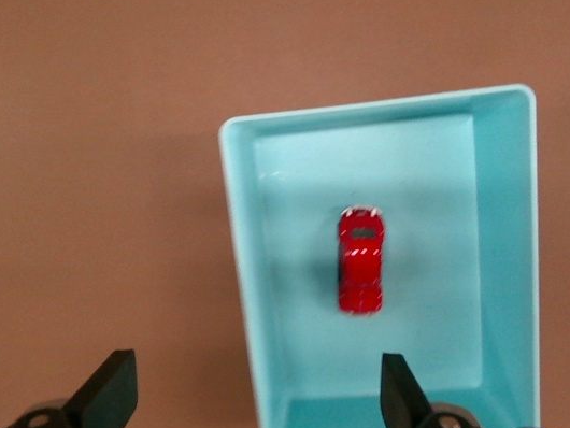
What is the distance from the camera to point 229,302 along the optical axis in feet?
1.50

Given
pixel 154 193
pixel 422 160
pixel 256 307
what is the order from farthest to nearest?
pixel 154 193 > pixel 422 160 > pixel 256 307

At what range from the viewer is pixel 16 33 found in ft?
1.40

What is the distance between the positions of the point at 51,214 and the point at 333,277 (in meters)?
0.32

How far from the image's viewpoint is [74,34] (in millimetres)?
423

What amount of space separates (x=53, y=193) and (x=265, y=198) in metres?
0.23

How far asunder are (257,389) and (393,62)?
0.33 metres

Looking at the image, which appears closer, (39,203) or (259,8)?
(259,8)

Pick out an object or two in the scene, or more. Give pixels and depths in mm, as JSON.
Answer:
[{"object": "box", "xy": [243, 273], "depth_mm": 348}, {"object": "toy", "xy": [360, 259], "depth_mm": 401}]

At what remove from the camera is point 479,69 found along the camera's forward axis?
0.40m

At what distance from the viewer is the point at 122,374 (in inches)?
5.43

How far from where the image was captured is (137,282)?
0.46m

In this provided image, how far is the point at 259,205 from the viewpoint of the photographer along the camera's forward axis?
16.90 inches

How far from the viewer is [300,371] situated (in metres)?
0.46

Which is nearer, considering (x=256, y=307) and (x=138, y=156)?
(x=256, y=307)

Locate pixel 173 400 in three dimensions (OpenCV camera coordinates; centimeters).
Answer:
(-12.9, 21.6, 48.1)

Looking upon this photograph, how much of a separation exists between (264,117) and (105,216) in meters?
0.23

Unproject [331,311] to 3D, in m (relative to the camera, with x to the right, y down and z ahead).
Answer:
(0.051, 0.105, 0.450)
